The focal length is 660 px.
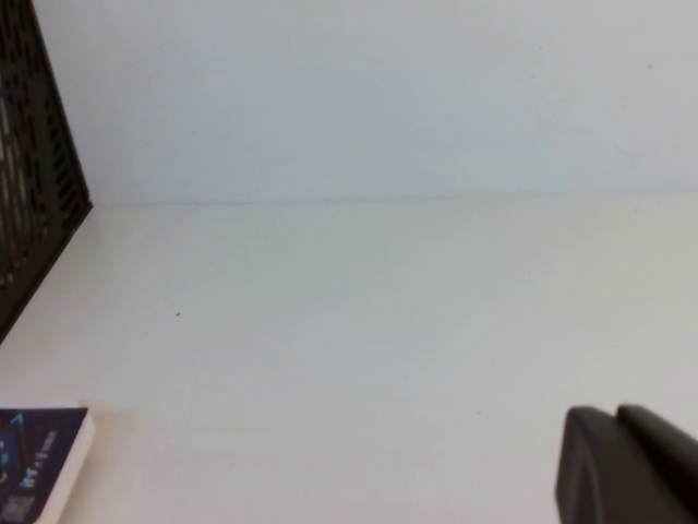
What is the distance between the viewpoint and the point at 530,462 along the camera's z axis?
370 mm

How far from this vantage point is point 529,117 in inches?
21.78

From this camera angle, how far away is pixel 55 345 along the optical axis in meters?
0.470

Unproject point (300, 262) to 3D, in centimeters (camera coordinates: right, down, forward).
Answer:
(-3.7, -1.2, 53.2)

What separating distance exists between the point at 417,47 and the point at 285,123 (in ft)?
0.413

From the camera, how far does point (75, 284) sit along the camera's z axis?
20.64 inches

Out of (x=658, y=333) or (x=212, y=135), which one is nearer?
(x=658, y=333)

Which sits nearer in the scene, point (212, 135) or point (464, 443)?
point (464, 443)

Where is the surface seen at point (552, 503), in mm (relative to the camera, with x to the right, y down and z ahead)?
(108, 119, 349)

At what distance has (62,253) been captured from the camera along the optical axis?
559 millimetres

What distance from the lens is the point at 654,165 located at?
0.575 meters

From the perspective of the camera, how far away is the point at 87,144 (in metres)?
0.584

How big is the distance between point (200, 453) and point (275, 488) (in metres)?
0.053

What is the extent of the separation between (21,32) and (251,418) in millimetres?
341

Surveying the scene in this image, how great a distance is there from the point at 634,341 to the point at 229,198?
36.1 cm

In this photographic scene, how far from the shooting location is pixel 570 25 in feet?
1.672

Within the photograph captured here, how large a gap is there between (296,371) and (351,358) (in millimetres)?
38

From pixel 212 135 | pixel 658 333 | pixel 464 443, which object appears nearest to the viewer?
pixel 464 443

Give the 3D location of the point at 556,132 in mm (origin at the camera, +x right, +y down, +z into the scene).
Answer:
(177, -121, 560)

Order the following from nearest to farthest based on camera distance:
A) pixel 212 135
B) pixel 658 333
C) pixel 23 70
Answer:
pixel 658 333 < pixel 23 70 < pixel 212 135

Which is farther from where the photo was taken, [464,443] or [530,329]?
[530,329]

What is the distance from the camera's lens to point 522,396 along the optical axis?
40.8cm

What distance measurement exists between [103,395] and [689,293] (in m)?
0.410
